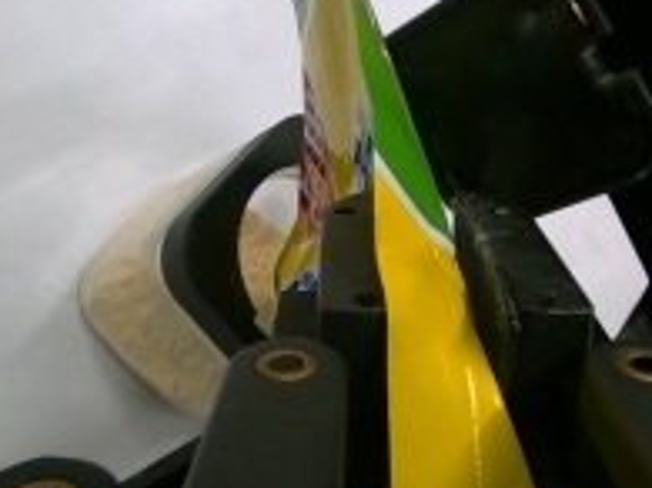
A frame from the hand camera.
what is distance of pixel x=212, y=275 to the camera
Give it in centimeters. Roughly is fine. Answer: The camera is 19 centimeters from pixel x=212, y=275.
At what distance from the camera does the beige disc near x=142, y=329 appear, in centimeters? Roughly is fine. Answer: The depth is 23 centimeters.
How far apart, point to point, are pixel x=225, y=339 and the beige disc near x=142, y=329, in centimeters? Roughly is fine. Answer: It comes to 5 centimeters.
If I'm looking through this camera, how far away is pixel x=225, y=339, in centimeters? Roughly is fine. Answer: I'd estimate 20 centimeters.
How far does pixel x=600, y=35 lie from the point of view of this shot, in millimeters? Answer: Pixel x=600, y=35 sits about 189 millimeters away.
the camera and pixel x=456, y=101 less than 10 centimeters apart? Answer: no
